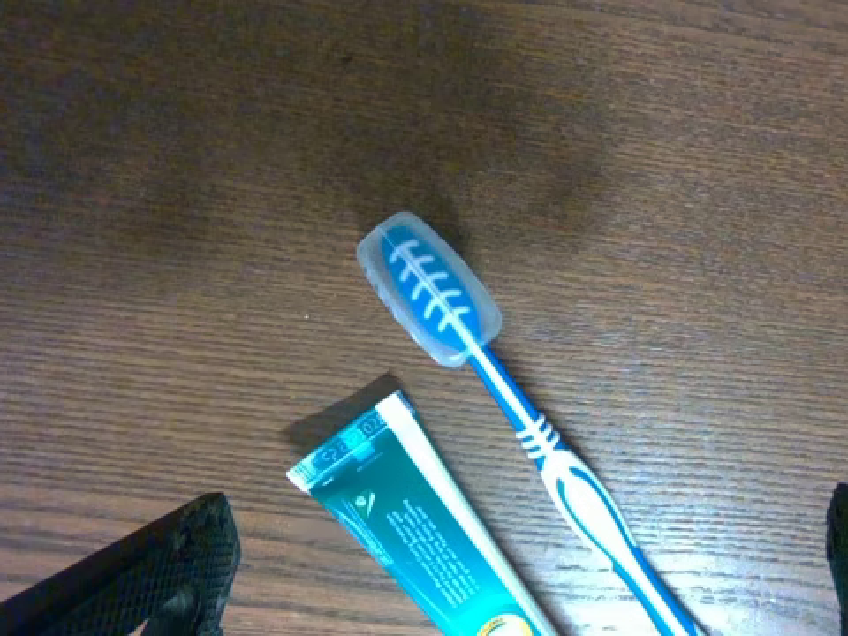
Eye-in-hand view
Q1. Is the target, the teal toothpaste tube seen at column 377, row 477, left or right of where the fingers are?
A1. To reach the teal toothpaste tube seen at column 377, row 477, the hand has to go left.

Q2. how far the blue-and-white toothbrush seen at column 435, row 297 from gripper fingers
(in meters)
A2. The gap from the gripper tips to the blue-and-white toothbrush seen at column 435, row 297 is around 0.054 meters.

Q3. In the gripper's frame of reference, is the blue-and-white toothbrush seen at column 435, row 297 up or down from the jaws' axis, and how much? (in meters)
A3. The up/down offset of the blue-and-white toothbrush seen at column 435, row 297 from the tool axis, in the gripper frame, is 0.022 meters up.

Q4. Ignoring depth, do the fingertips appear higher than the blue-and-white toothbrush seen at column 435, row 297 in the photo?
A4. No.

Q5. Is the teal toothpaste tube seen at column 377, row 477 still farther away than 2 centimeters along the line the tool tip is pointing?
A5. yes

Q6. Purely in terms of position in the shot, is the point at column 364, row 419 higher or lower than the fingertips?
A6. In the shot, the point at column 364, row 419 appears higher than the fingertips.

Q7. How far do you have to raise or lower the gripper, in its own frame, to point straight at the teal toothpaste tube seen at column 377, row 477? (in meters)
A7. The up/down offset of the teal toothpaste tube seen at column 377, row 477 from the tool axis, in the gripper's own frame, is 0.027 meters down.

